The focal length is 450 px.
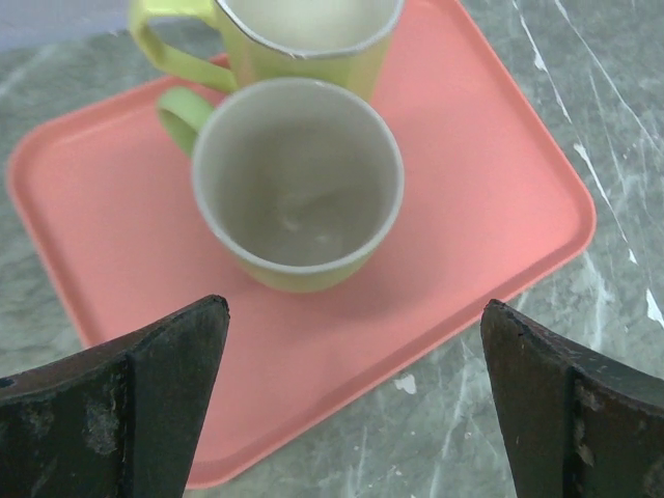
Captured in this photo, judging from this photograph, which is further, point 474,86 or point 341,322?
point 474,86

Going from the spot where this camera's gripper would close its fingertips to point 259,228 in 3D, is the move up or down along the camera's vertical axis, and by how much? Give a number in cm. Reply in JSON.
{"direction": "up", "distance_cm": 3.0}

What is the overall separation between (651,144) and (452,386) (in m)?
0.236

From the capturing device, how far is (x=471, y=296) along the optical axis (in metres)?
0.272

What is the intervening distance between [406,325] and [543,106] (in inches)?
7.50

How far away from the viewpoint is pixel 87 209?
267 mm

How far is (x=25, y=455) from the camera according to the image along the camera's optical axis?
0.068 metres

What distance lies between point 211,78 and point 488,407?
0.243 m

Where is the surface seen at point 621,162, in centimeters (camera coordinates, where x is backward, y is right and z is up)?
(-30.7, 21.1, 6.3)

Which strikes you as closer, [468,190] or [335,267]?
[335,267]

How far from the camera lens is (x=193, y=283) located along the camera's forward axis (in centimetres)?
26.2

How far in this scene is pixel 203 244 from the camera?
0.268 m

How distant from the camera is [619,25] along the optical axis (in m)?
0.336

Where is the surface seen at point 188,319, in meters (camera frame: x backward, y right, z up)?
(-0.123, -0.038, -0.019)

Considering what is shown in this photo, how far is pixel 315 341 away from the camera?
259 millimetres

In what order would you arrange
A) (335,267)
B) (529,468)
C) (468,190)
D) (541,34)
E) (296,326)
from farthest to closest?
(541,34)
(468,190)
(296,326)
(335,267)
(529,468)

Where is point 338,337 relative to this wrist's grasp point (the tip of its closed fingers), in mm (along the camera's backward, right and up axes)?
(-112, -2, -33)

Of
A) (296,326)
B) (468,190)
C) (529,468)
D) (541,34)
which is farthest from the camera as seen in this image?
(541,34)

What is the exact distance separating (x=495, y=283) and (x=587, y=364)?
19.8 centimetres

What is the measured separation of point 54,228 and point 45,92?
0.088m

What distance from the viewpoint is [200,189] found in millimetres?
173

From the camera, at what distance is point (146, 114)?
28.3 centimetres

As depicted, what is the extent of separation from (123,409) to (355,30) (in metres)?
0.160

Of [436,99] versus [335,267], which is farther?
[436,99]

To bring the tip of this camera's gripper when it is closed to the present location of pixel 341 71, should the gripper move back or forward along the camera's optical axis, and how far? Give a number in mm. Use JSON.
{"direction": "forward", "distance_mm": 37}

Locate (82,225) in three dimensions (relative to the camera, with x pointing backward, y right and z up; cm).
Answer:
(-26.5, -14.0, 1.3)

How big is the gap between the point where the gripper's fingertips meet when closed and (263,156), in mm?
99
